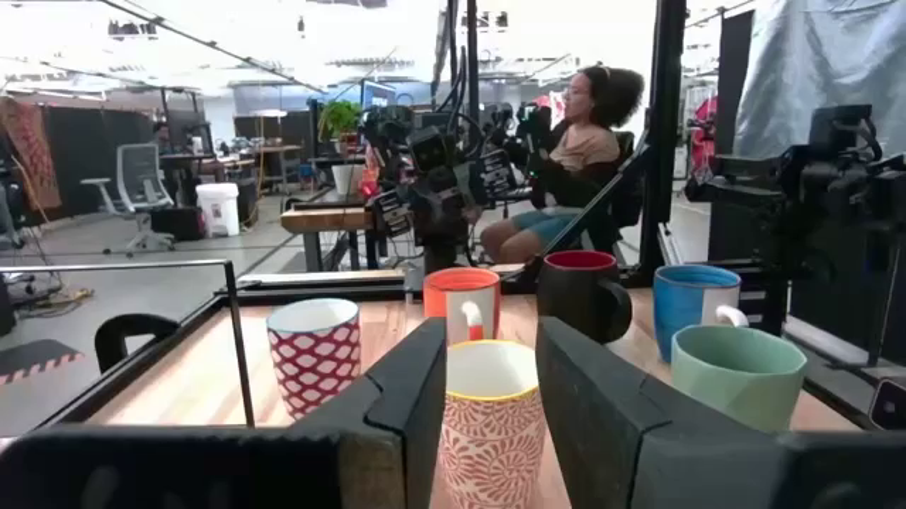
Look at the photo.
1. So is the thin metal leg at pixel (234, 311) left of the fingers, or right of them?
Left
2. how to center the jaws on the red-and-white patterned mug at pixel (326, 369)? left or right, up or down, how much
Left 0.124 m and down 0.172 m
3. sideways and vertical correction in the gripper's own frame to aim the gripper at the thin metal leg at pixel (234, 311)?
Left 0.175 m and down 0.097 m
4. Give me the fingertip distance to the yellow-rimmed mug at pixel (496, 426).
0.181 m
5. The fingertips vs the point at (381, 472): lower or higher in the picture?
Higher
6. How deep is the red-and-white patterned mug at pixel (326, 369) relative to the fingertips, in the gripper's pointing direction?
0.244 m
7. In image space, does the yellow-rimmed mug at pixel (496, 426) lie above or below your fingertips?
Below
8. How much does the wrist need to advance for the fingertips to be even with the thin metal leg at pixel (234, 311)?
0.206 m
